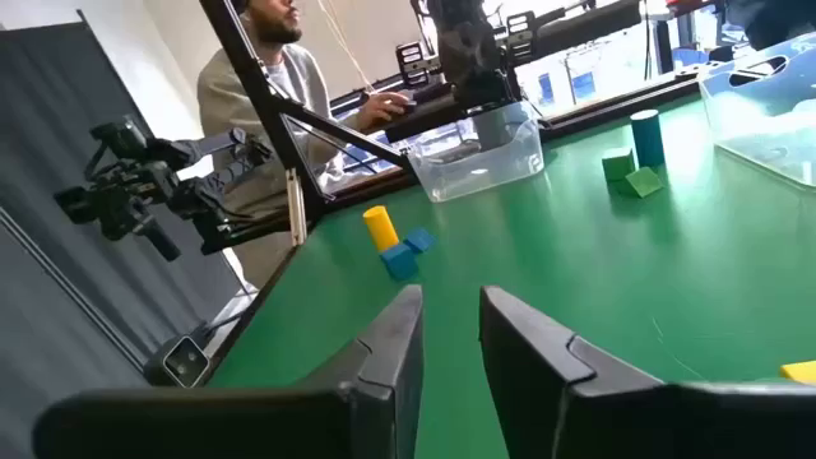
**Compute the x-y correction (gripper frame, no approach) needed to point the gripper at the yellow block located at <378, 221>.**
6.1 centimetres to the left; 11.8 centimetres down

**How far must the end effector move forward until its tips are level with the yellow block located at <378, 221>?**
Around 40.6 centimetres

